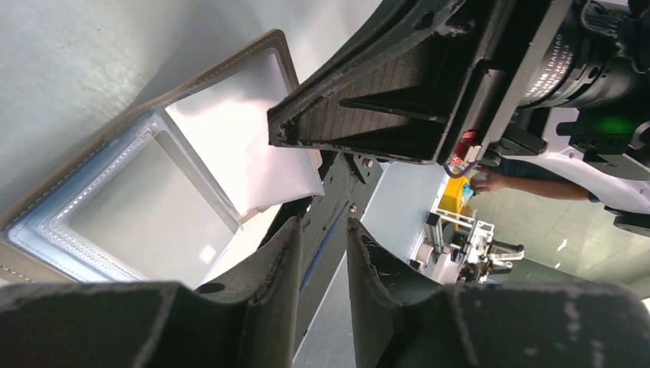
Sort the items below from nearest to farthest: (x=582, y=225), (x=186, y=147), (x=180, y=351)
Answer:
(x=180, y=351) → (x=186, y=147) → (x=582, y=225)

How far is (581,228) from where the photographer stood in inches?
155.57

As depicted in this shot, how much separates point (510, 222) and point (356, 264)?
4.92 metres

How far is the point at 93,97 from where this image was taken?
13.0cm

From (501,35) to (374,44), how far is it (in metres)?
0.05

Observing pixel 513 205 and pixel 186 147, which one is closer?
pixel 186 147

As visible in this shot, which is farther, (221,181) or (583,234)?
(583,234)

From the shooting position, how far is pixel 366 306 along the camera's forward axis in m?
0.07

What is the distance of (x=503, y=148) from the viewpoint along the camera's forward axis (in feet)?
0.97

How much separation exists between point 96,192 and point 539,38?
0.19 m

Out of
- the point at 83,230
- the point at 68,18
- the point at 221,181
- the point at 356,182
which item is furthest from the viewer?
the point at 356,182

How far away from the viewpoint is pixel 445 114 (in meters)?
0.15

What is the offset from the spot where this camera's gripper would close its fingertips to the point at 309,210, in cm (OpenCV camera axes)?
(-1.4, 0.5, 15.0)

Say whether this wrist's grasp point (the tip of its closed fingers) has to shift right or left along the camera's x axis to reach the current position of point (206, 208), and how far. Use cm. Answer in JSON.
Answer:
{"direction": "left", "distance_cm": 6.7}

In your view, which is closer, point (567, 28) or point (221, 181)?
point (567, 28)

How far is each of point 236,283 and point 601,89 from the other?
0.21 m

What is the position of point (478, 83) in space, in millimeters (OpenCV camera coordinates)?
(65, -43, 140)

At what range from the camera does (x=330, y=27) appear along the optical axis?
247mm

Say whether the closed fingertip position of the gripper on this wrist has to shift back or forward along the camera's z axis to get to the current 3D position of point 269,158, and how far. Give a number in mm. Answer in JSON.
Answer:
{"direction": "forward", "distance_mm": 65}

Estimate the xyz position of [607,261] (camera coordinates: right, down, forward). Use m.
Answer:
(3.362, 0.916, 3.905)

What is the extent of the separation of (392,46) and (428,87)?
1.23 inches

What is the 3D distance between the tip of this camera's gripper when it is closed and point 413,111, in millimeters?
68

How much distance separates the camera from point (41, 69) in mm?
115

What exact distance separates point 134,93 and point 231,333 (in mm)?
132

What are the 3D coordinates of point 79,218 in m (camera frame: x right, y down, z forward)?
(-0.104, 0.014, 0.137)

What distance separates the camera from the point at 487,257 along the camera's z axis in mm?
2354

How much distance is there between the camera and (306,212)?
0.29m
